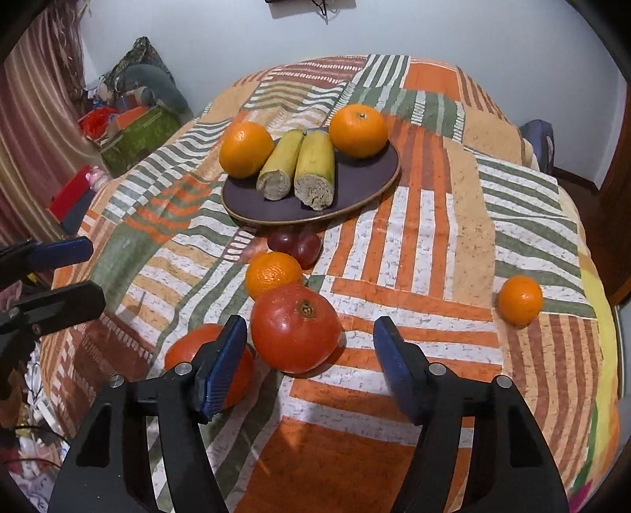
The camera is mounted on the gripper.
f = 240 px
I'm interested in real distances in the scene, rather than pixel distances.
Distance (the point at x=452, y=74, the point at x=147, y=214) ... 26.0 inches
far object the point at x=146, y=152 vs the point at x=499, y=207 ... The point at x=146, y=152
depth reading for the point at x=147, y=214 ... 11.1 inches
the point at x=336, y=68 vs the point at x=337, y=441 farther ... The point at x=336, y=68
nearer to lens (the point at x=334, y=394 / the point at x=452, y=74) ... The point at x=334, y=394
